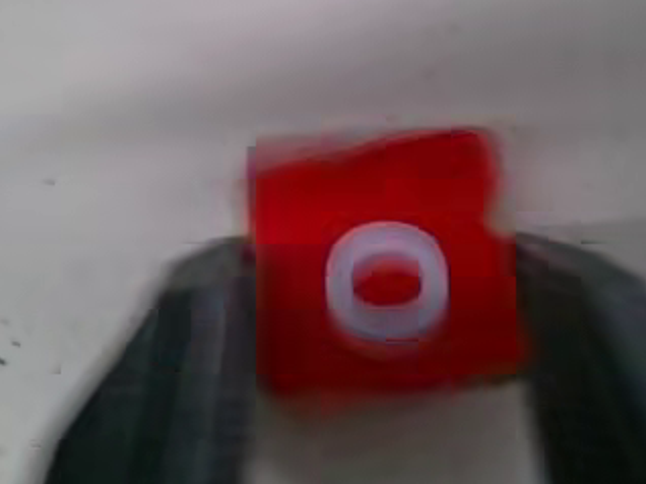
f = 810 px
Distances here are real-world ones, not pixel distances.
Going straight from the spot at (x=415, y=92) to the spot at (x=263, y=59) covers 0.8 inches.
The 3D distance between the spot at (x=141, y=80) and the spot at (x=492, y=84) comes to 1.9 inches.
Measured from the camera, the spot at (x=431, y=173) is 3.8 inches away.
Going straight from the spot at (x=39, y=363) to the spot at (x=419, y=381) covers 1.9 inches.
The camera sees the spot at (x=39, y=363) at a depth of 3.9 inches.
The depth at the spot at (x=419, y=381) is 3.6 inches.
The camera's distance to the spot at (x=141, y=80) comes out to 4.2 inches.
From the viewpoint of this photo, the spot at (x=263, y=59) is 4.3 inches away.
